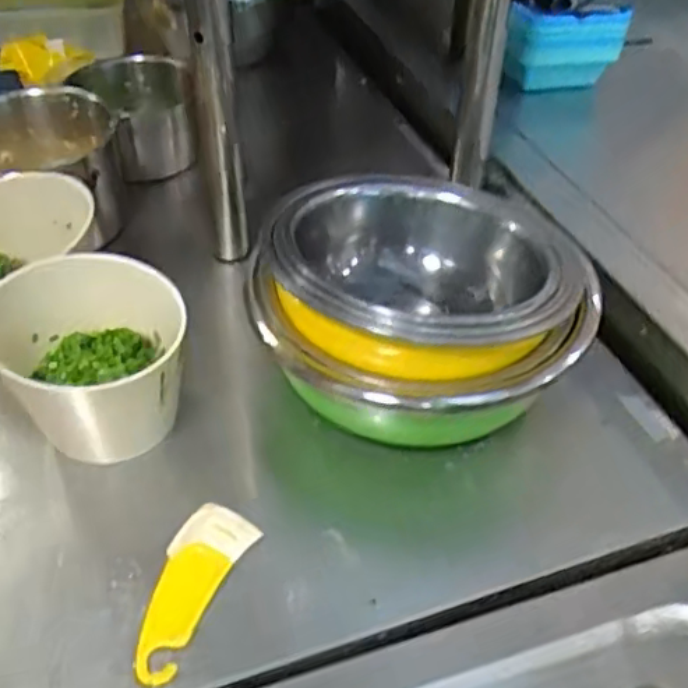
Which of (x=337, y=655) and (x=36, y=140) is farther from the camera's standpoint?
(x=36, y=140)

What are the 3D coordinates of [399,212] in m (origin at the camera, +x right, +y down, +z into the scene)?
(0.048, -0.112, 0.675)

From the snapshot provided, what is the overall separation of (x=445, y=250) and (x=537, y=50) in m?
0.380

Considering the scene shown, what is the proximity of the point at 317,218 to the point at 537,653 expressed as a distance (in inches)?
15.22

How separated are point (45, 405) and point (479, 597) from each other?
32.4 cm

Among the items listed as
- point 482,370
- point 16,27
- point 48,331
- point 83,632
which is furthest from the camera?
point 16,27

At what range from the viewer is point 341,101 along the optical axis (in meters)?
1.196

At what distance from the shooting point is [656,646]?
0.529m

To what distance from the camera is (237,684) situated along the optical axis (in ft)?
1.612

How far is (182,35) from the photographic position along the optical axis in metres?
1.055

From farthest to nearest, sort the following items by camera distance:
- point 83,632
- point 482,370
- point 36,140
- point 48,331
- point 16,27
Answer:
point 16,27 > point 36,140 > point 48,331 > point 482,370 > point 83,632

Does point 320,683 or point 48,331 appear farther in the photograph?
point 48,331

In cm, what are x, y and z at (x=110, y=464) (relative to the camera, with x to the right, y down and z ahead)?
(-18.1, 9.3, 61.1)

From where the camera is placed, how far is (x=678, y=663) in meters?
0.524

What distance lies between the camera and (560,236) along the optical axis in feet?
2.103

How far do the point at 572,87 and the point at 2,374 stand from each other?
0.759m

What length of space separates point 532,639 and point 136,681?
0.257 meters

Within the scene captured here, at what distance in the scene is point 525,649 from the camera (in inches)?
20.47

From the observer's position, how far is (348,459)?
0.618 meters

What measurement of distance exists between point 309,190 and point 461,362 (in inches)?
7.81

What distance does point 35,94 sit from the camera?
2.644ft

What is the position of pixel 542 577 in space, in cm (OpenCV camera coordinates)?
(13.8, 16.2, 55.0)

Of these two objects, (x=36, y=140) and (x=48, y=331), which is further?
(x=36, y=140)
